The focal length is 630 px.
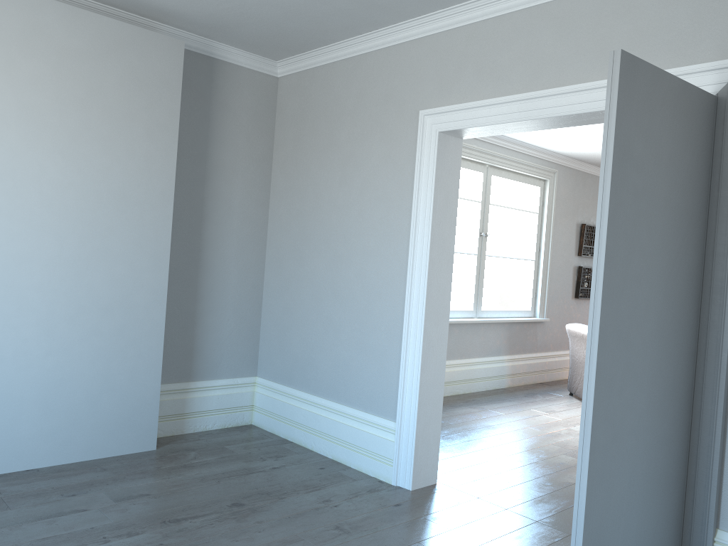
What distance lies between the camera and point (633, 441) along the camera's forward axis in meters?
2.28

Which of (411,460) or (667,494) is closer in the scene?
(667,494)

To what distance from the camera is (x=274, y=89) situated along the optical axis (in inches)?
189

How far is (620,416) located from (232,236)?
10.3 feet

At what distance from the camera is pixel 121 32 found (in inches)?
146

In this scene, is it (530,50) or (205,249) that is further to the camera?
(205,249)

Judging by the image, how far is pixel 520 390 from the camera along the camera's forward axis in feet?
22.9

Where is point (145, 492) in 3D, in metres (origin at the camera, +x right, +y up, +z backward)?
(-1.15, -1.18, -3.32)

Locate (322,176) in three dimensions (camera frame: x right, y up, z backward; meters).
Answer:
(-0.29, 0.64, -4.38)

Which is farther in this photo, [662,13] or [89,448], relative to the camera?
[89,448]

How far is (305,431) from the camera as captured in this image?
170 inches

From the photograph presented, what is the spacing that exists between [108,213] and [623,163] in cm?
287

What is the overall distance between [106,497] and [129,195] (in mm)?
1716

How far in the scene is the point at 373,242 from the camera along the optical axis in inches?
156

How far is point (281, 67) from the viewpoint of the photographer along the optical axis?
4731 millimetres

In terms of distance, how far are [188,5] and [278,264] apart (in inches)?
73.1

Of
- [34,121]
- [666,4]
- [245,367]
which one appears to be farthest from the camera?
[245,367]

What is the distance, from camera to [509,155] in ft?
22.8

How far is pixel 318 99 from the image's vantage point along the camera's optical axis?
445 cm

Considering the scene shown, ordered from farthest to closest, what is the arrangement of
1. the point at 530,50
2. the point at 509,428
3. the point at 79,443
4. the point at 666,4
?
the point at 509,428 > the point at 79,443 > the point at 530,50 > the point at 666,4

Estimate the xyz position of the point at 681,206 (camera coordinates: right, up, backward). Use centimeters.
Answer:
(121, 24, -241)

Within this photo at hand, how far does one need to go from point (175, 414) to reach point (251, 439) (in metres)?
0.55

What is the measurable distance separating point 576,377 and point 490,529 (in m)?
3.89
